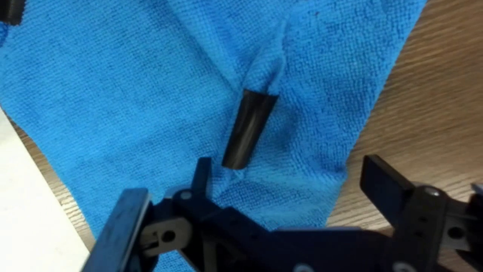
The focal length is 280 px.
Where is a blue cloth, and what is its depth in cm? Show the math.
Location: (131, 94)
Edge pixels: (11, 118), (366, 118)
Size in pixels = 366 − 11 = 355 px
True size ≈ 21.1 cm
Depth = focal length × true size ÷ size in pixels = 280 × 21.1 ÷ 355 = 16.6 cm
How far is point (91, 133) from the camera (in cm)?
17.1
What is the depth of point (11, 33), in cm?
15.8
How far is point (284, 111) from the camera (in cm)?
15.6
